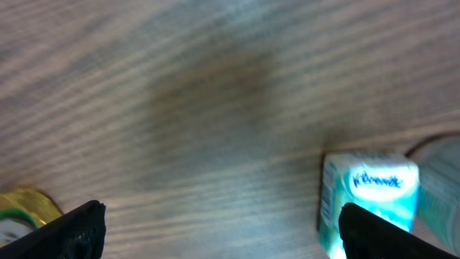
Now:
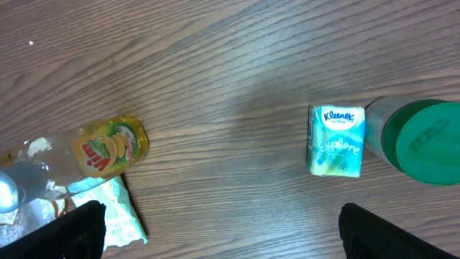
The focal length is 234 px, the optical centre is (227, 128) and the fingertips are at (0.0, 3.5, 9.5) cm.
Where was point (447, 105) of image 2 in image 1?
out of view
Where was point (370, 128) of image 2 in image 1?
[427, 197]
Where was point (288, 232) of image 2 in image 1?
out of view
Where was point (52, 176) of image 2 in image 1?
out of view
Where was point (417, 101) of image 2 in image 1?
out of view
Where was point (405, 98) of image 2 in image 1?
out of view
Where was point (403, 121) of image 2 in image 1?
out of view
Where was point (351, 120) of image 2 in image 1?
[398, 187]
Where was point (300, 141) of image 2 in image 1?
[307, 204]
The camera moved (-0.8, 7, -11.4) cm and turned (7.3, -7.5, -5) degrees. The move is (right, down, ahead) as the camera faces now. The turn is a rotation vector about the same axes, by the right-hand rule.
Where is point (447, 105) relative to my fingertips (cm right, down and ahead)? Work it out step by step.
Match in image 1: out of view, so can't triangulate
Estimated depth ≈ 16.9 cm
Right of the camera ≈ 16.1 cm
Down from the camera ≈ -1.7 cm
Offset = (right, down, depth) - fingertips = (16.1, -1.7, 16.9) - (0.0, 3.5, 9.5) = (16.1, -5.2, 7.4) cm
Is that point where the fingertips would close? no
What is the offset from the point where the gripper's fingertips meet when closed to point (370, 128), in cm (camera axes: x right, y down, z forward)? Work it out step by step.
Match in image 1: (427, 197)
Lens distortion: small
Without the rotation = (427, 197) rotated by (-7.3, 7.5, 5) degrees = (492, 266)
Shift in y = 266 - 128 = 138 px
Pixels from centre = 266 - 128 = 138 px
Depth = (focal length * move down - pixels from centre * move ahead) / shift = (234 * 7 - 138 * (-11.4)) / 138 = (1638 - (-1573.2)) / 138 = 3211.2 / 138 = 23.3 cm
Right of the camera ≈ 14.4 cm
Down from the camera ≈ 0.0 cm
Offset = (right, down, depth) - fingertips = (14.4, 0.0, 23.3) - (0.0, 3.5, 9.5) = (14.4, -3.5, 13.8) cm
Is that point where the fingertips would close? no
